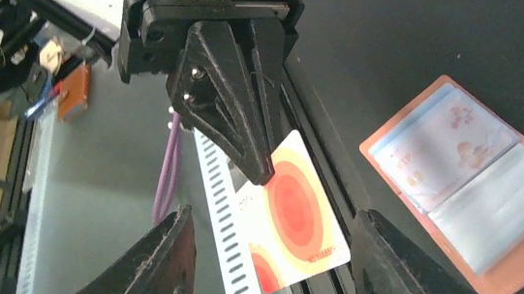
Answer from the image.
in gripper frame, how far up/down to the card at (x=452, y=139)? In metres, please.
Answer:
0.095 down
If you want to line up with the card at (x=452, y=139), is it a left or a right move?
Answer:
right
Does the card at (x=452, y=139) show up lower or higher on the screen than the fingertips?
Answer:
higher
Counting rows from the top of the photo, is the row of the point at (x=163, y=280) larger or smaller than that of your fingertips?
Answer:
larger
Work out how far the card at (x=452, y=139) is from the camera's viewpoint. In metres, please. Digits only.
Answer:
0.309
